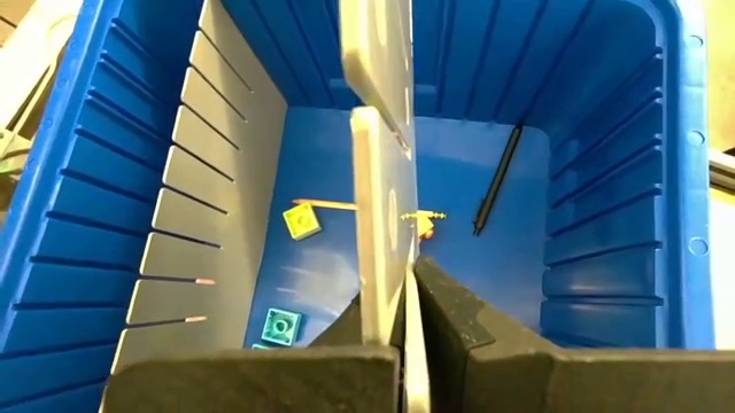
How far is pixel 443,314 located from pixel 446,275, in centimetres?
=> 2.1
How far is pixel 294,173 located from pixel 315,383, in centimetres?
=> 28.8
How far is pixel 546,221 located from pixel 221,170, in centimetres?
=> 23.5
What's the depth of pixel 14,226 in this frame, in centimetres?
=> 15.9
